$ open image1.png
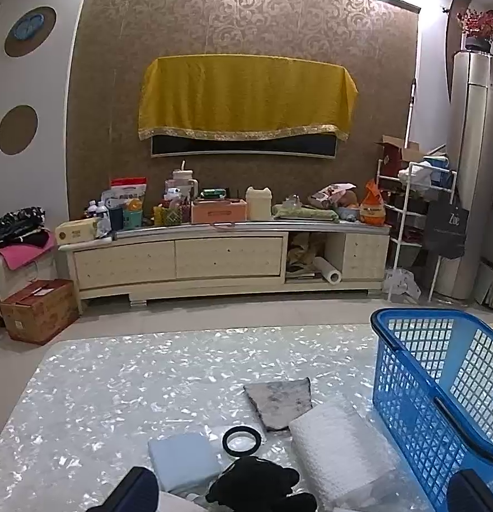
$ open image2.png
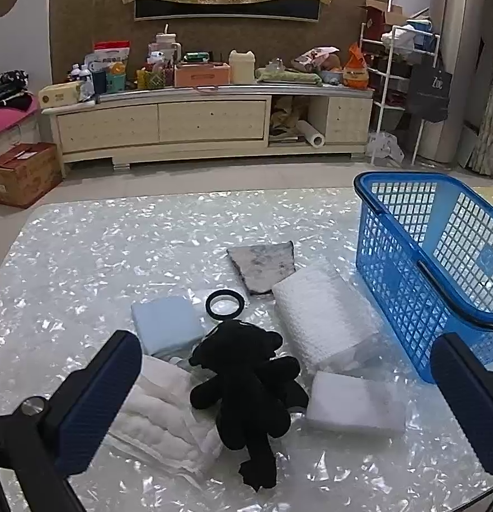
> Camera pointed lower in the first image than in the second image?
no
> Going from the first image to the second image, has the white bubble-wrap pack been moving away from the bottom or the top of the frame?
the bottom
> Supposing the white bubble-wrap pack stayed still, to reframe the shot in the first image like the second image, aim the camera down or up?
down
